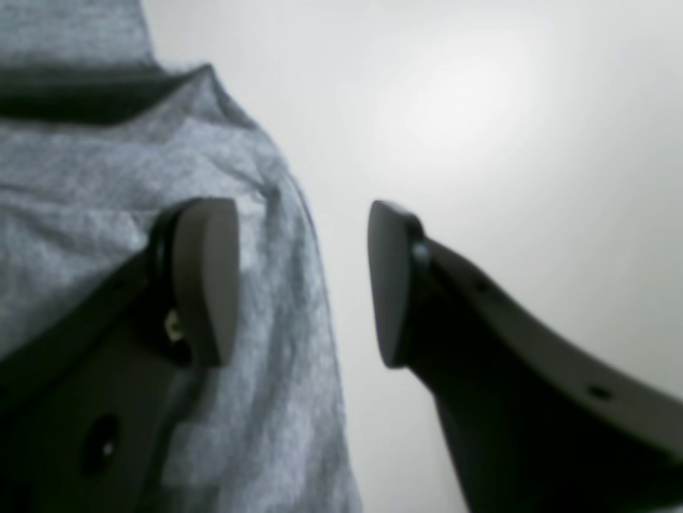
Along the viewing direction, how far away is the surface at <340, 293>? ~17.5cm
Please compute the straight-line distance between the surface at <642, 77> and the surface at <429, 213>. ~14.0cm
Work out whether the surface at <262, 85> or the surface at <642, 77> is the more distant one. the surface at <642, 77>
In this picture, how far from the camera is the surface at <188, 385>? ~15.7cm
